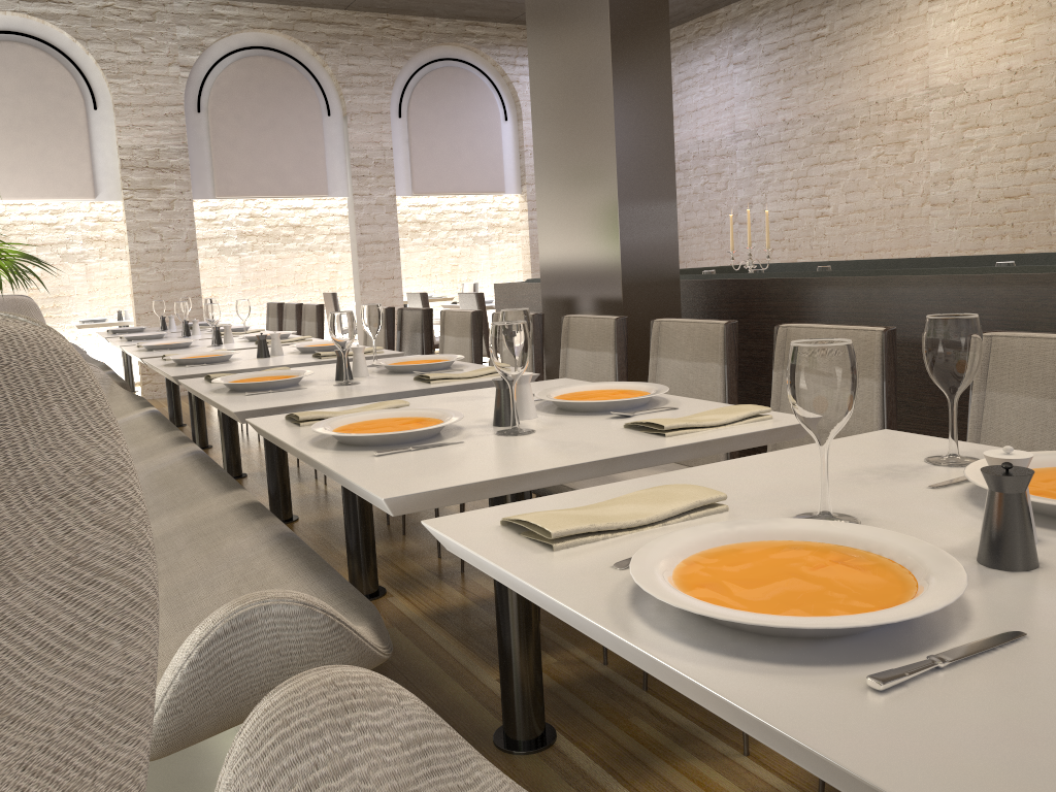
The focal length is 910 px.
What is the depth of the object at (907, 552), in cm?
91.7
